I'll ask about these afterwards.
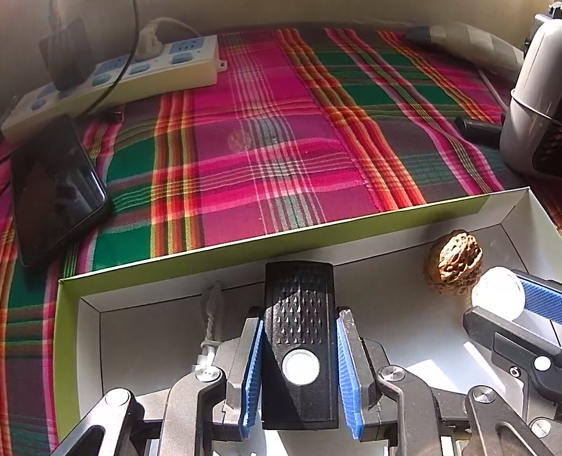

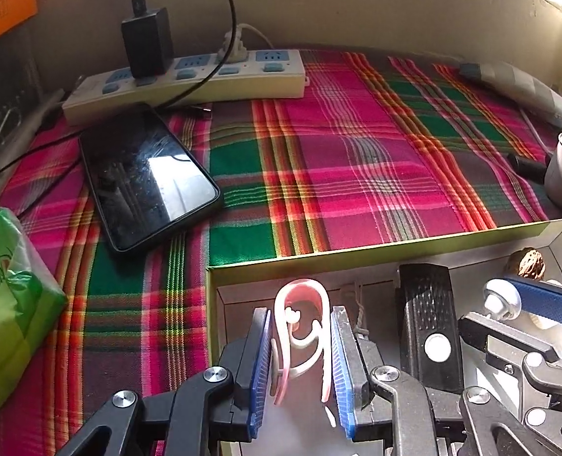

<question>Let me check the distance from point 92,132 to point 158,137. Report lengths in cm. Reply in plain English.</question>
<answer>I get 7.7 cm.</answer>
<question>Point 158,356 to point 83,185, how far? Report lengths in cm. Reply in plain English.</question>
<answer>Close to 15.0 cm.</answer>
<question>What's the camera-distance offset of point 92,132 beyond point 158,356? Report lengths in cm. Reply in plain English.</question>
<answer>Roughly 9.7 cm farther from the camera.</answer>
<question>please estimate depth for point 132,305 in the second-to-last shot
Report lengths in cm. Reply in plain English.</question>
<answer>About 12.8 cm from the camera.</answer>
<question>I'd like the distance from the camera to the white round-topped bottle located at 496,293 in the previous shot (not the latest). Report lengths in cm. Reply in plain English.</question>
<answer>Approximately 11.3 cm.</answer>
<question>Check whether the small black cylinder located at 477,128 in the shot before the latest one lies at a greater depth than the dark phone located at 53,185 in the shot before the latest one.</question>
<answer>Yes.</answer>
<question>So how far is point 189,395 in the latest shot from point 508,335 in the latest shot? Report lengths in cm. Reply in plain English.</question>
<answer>Close to 12.5 cm.</answer>
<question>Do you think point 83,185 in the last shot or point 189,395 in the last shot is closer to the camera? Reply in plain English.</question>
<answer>That would be point 189,395 in the last shot.</answer>
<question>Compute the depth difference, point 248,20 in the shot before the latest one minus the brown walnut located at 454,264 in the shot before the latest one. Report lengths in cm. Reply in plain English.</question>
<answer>21.9 cm, approximately.</answer>
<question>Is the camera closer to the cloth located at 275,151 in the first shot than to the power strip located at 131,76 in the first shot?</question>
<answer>Yes.</answer>
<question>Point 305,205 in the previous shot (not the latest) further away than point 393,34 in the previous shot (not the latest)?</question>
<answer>No.</answer>
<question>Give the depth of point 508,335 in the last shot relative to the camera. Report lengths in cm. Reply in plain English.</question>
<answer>Around 9.7 cm.</answer>
